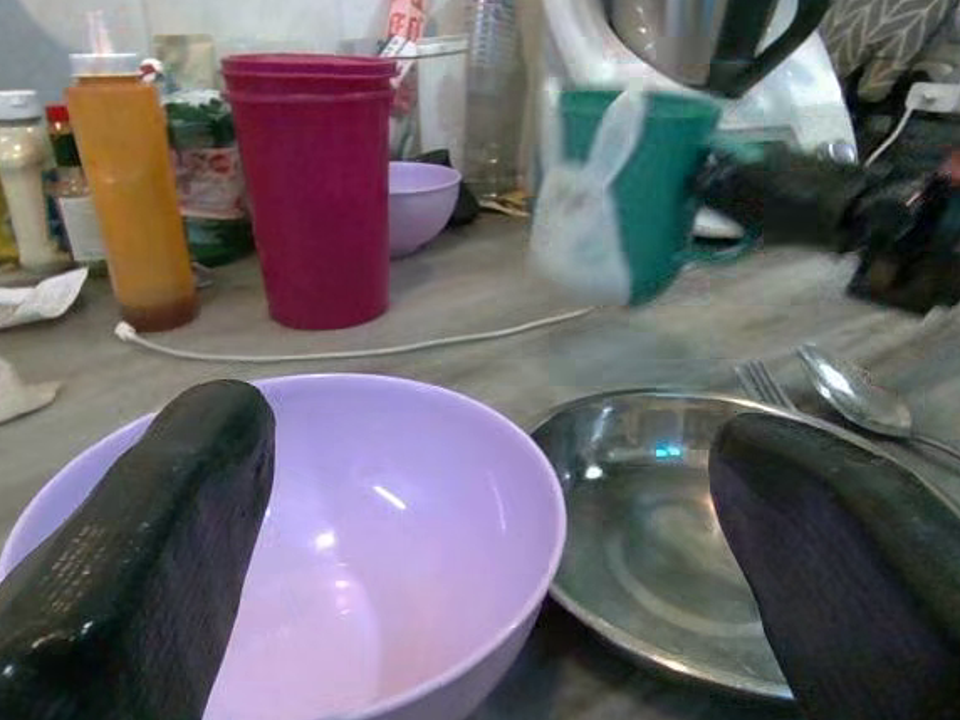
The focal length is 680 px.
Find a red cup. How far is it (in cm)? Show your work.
Pixel: (313, 150)
Edges: (307, 328), (310, 94)
Size in pixels = sqrt((310 - 307)^2 + (328 - 94)^2) = 234 px
True size: about 14.6 cm
Depth = focal length * true size / size in pixels = 680 * 14.6 / 234 = 42.4 cm
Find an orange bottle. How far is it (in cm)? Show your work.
Pixel: (118, 118)
Edges: (102, 53), (168, 327)
Size in pixels = sqrt((168 - 102)^2 + (327 - 53)^2) = 282 px
True size: about 16.7 cm
Depth = focal length * true size / size in pixels = 680 * 16.7 / 282 = 40.3 cm
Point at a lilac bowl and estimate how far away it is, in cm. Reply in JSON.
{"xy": [420, 208], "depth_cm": 56.3}
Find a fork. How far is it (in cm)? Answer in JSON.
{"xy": [761, 385], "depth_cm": 38.7}
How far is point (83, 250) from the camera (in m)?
0.517
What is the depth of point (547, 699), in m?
0.208
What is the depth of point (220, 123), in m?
0.538
